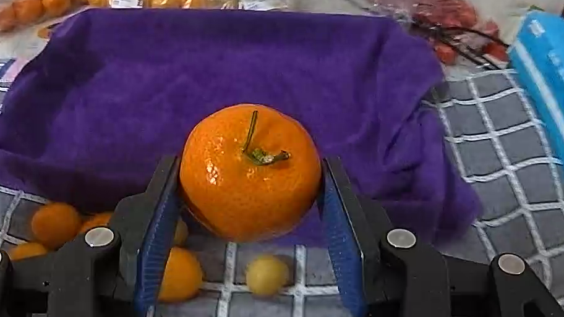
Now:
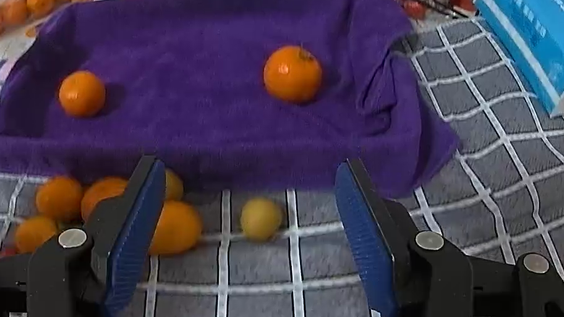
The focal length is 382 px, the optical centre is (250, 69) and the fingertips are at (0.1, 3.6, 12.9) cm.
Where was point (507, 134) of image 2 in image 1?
[528, 203]
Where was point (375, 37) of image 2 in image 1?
[405, 84]
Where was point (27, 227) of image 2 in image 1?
[21, 249]
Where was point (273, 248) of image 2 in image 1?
[276, 306]
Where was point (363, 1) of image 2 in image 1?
[394, 42]
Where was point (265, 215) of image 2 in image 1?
[271, 271]
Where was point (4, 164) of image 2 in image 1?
[0, 176]
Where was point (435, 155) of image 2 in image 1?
[454, 221]
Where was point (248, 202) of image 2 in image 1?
[255, 256]
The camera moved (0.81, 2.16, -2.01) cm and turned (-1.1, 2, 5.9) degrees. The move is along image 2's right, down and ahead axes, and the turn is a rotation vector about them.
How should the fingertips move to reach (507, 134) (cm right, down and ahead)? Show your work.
In image 1: (528, 203)
Lens distortion: too large to triangulate
Estimated depth ≈ 23.5 cm
Right of the camera ≈ 19.2 cm
Down from the camera ≈ 4.9 cm
From the fingertips = (right, down, depth) − fingertips = (19.2, 4.9, 23.5) − (0.1, 3.6, 12.9) = (19.1, 1.3, 10.6) cm
Between the fingers? no
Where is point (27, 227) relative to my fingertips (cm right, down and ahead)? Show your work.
In image 1: (21, 249)
Lens distortion: too large to triangulate
Estimated depth ≈ 20.2 cm
Right of the camera ≈ -14.5 cm
Down from the camera ≈ 10.3 cm
From the fingertips = (right, down, depth) − fingertips = (-14.5, 10.3, 20.2) − (0.1, 3.6, 12.9) = (-14.6, 6.7, 7.3) cm
Between the fingers? no
